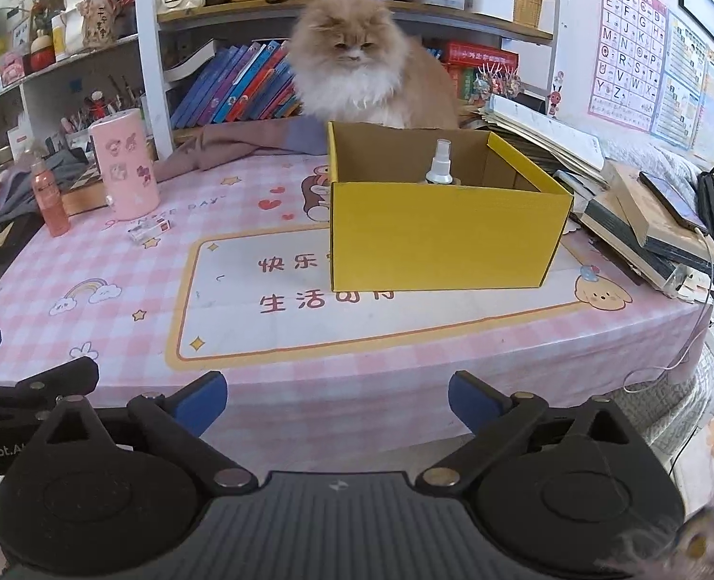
| the surface at (307, 26) depth | 0.42 metres |
| the surface at (307, 26) ↔ the surface at (460, 248) distance | 0.40 metres |
| the surface at (41, 231) depth estimate | 0.45 metres |
| dist the surface at (139, 329) to the surface at (87, 188) | 0.37 metres |
| the surface at (460, 248) camera range | 0.33 metres |
